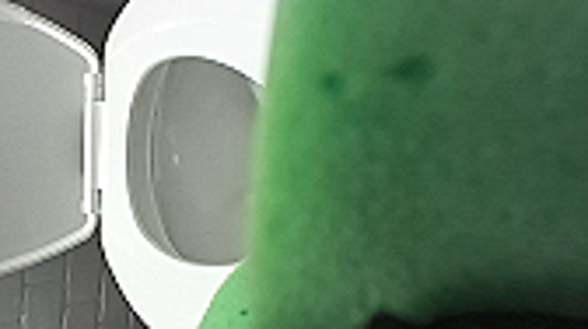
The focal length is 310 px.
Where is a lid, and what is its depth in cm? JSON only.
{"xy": [47, 61], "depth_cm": 41.5}
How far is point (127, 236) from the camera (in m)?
0.391
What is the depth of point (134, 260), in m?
0.370
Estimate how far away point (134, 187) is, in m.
0.422
